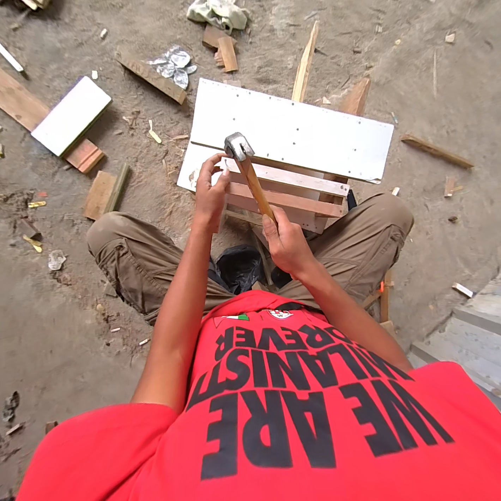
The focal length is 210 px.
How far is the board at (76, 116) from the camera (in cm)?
71.1
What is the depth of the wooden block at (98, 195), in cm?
76.4
